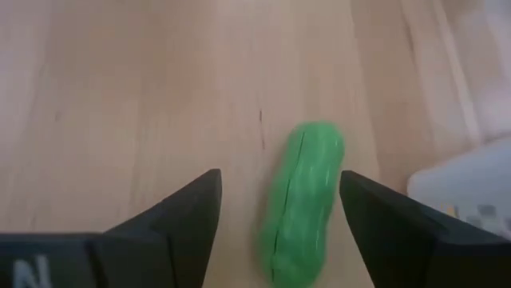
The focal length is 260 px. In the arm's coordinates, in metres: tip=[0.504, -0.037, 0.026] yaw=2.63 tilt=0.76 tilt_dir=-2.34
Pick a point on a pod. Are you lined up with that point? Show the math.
Pod: at (303, 200)
Going straight down, the gripper lands at: (268, 192)
Gap right in the picture ≈ 0.014 m
Gap up in the picture ≈ -0.004 m
Picture right, in the arm's axes = (cos(yaw), sin(yaw)) = (cos(2.63), sin(2.63)) = (-0.872, 0.490)
Picture up, in the arm's axes = (-sin(yaw), cos(yaw)) = (-0.490, -0.872)
Move = gap right * picture right + gap up * picture up = 0.014 * (-0.872, 0.490) + (-0.004) * (-0.490, -0.872) = (-0.010, 0.010) m
Target = tip + move = (0.504, -0.037) + (-0.010, 0.010) = (0.494, -0.027) m
Length of the move = sqrt((-0.010)^2 + 0.010^2) = 0.014 m
Lined up (within 0.02 m)? 0.014 < 0.02, so yes
